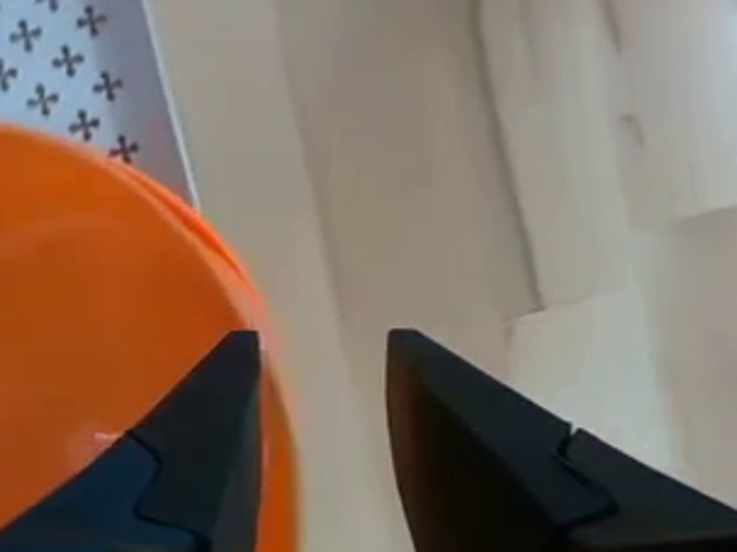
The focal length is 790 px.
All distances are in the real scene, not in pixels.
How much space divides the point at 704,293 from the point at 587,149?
5.6 cm

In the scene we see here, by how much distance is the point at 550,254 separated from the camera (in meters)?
0.227

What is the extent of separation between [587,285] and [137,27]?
14.0cm

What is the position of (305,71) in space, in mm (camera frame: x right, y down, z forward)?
(-17, -52, 201)

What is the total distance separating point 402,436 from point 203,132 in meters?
0.119

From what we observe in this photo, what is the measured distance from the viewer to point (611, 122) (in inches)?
9.00

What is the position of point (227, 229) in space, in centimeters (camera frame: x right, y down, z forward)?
(-3.6, -1.2, 19.9)

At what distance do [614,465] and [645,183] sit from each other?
17.6 centimetres

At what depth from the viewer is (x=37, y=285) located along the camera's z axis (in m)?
0.172

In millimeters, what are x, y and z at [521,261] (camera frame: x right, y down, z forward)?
(41, -4, 225)

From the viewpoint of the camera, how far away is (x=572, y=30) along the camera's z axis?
22.2 centimetres

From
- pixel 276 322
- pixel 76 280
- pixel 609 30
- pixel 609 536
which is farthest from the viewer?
pixel 609 30

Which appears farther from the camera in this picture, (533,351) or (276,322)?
(533,351)

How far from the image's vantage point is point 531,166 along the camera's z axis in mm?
223

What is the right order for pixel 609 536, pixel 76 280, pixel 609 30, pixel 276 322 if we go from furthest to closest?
pixel 609 30 > pixel 276 322 > pixel 76 280 > pixel 609 536

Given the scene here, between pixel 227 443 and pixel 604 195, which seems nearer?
pixel 227 443

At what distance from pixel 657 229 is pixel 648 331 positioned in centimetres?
2.9

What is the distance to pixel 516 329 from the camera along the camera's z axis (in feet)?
0.743

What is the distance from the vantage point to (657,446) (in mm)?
243

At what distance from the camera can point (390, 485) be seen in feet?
0.721

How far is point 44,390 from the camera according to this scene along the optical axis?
6.95 inches

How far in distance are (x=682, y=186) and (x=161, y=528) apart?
0.213 metres

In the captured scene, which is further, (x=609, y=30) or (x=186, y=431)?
(x=609, y=30)
